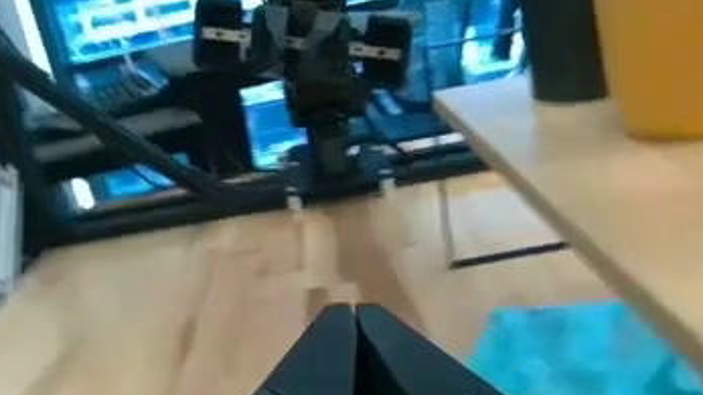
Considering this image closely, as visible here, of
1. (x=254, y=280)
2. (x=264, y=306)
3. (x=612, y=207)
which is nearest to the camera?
(x=612, y=207)

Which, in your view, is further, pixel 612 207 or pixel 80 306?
pixel 80 306

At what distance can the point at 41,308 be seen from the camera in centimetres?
62.4

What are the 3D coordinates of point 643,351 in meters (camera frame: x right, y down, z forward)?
(0.171, 0.091, 0.398)

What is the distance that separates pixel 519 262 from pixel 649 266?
354mm

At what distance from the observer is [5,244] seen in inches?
27.79

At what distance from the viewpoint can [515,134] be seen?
0.366 meters

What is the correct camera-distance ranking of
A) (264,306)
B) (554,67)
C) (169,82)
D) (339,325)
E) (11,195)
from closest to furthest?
(339,325) → (554,67) → (264,306) → (11,195) → (169,82)

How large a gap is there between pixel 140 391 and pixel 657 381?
33.3cm

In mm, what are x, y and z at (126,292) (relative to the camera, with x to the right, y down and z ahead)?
(-222, 94, 627)

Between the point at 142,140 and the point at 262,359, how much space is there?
38.6 centimetres

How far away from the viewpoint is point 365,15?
586 mm

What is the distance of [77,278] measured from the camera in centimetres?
68.5

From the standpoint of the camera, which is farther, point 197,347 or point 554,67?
point 197,347

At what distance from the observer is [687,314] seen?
0.592 feet

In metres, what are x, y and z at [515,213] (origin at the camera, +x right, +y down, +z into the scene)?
(0.159, 0.016, 0.657)

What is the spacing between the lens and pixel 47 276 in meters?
0.708

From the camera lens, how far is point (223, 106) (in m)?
1.165

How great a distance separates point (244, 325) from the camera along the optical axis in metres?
0.526

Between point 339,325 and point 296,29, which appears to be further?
point 296,29

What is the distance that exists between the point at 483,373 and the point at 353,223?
0.322 metres

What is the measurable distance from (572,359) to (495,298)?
110mm

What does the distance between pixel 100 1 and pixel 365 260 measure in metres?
3.778
